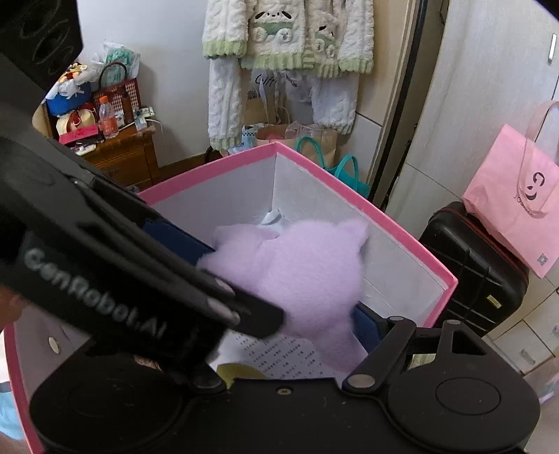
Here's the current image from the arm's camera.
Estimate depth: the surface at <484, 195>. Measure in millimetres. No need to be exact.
Roughly 490 mm.
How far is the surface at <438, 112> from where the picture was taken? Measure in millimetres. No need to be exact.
I'd say 594 mm.
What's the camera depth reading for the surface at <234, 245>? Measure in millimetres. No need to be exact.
Roughly 148 mm from the viewpoint.
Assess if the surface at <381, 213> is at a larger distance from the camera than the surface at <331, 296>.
yes
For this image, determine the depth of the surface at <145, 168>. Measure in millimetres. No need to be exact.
It's 915 mm away.
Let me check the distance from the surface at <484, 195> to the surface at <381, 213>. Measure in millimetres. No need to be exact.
About 531 mm.
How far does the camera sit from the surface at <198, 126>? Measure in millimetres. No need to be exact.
About 1271 mm.
